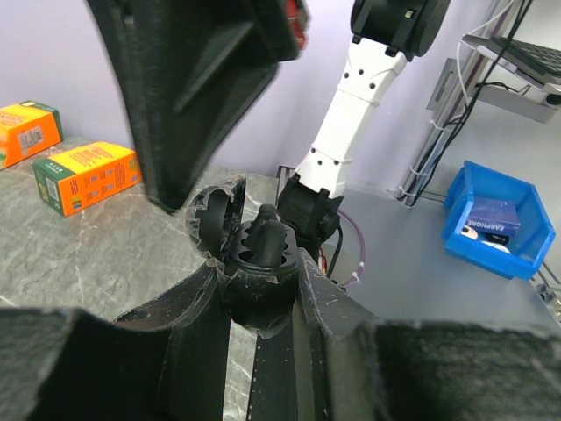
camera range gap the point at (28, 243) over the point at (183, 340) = 42.5 cm
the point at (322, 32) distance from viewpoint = 62.7 cm
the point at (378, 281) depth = 56.6 cm
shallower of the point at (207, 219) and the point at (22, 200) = the point at (207, 219)
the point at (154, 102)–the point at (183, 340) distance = 8.5 cm
